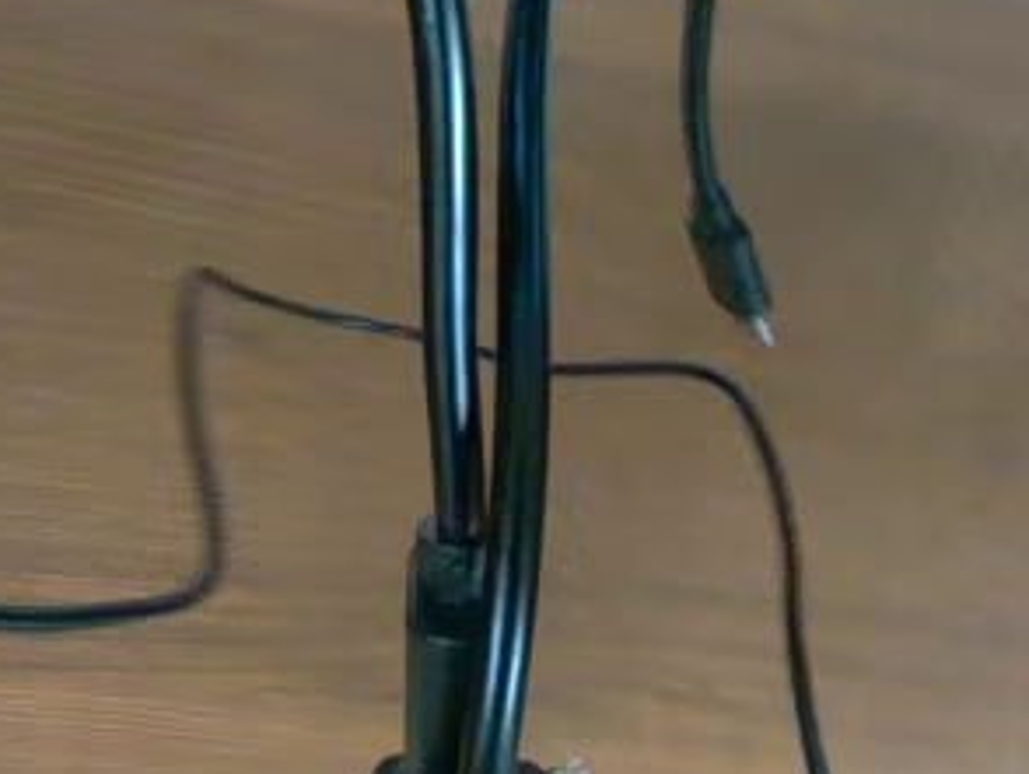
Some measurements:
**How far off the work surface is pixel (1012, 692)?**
0.0 centimeters

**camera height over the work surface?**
41.4 centimeters

